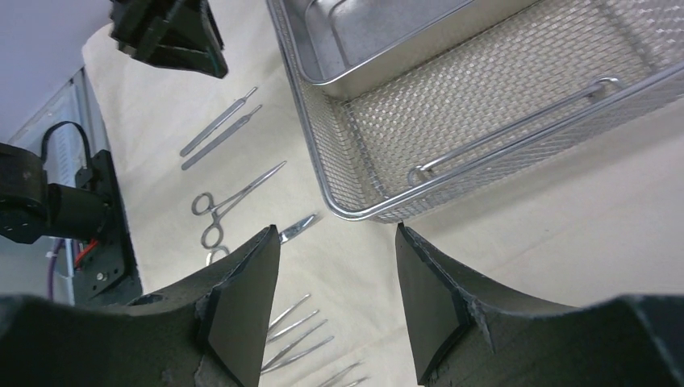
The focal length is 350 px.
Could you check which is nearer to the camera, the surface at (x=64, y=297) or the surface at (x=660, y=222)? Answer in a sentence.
Comparing how far the surface at (x=64, y=297) and the surface at (x=660, y=222) are from the camera, the nearer is the surface at (x=660, y=222).
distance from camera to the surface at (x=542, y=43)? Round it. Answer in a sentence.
The photo places the surface at (x=542, y=43) at a depth of 11 inches.
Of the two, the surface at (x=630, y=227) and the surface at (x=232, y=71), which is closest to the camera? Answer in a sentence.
In this photo, of the surface at (x=630, y=227) and the surface at (x=232, y=71), the one closer to the camera is the surface at (x=630, y=227).
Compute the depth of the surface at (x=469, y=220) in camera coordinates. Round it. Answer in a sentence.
Along the camera's viewing axis, the surface at (x=469, y=220) is 10 inches out.
